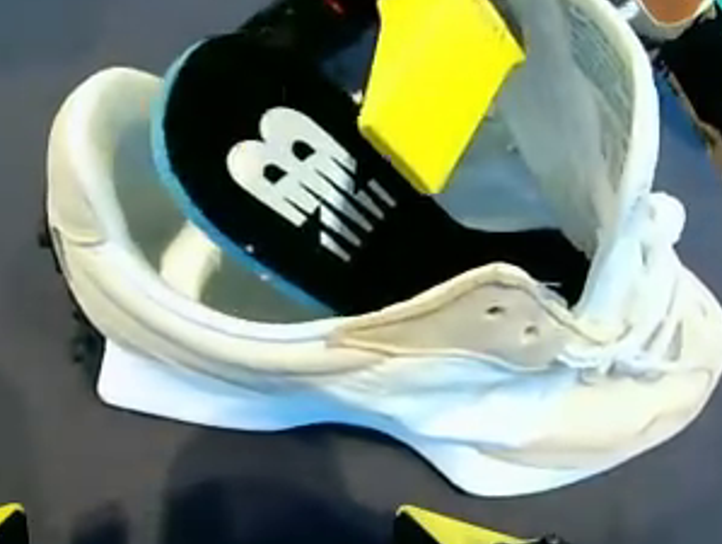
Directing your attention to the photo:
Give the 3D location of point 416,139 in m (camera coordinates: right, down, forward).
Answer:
(0.011, -0.024, 0.092)

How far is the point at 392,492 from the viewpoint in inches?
7.48

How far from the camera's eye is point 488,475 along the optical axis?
0.601ft

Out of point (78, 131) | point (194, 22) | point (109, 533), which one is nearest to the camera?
point (78, 131)

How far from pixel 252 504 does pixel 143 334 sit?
0.290ft

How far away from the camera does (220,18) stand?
321mm

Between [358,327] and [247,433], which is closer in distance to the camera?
[358,327]

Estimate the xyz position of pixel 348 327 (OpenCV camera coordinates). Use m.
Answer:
(-0.003, 0.013, 0.118)

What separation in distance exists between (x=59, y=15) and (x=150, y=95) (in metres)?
0.287

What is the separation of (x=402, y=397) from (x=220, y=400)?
7.2 centimetres

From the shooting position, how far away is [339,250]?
0.412 feet

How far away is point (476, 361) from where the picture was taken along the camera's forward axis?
0.407 ft

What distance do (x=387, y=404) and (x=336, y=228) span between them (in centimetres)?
5.1

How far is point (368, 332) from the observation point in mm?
118

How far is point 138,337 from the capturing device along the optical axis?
5.07 inches

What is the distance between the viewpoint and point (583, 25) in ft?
0.314

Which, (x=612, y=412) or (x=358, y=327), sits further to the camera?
(x=612, y=412)

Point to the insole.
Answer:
[290,175]
